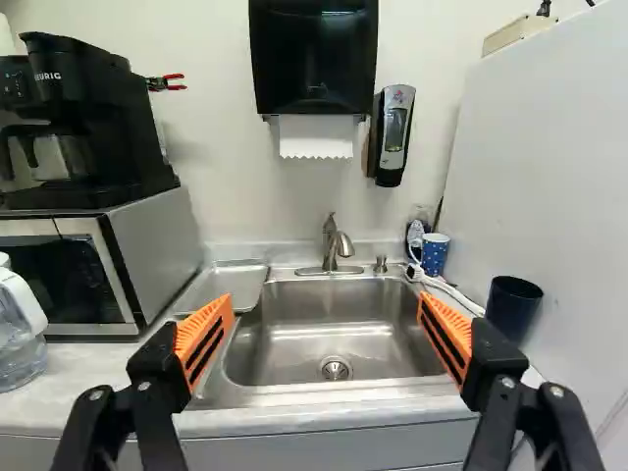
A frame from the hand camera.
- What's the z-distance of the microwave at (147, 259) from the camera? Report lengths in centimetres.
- Somewhere near 59.2 centimetres.
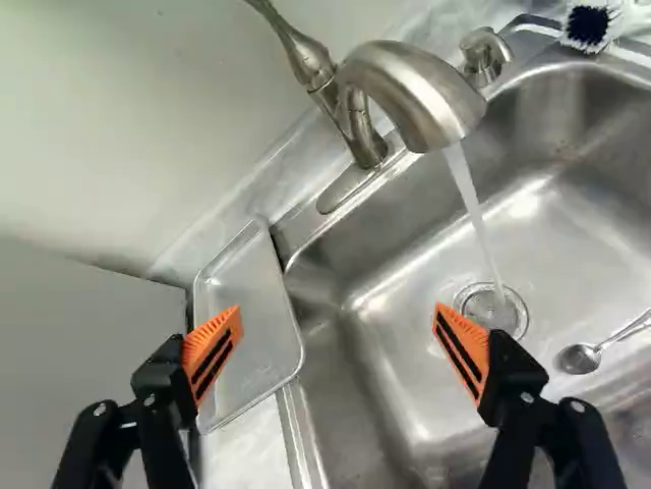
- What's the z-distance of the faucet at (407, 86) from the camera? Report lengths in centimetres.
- Somewhere near 15.2 centimetres.
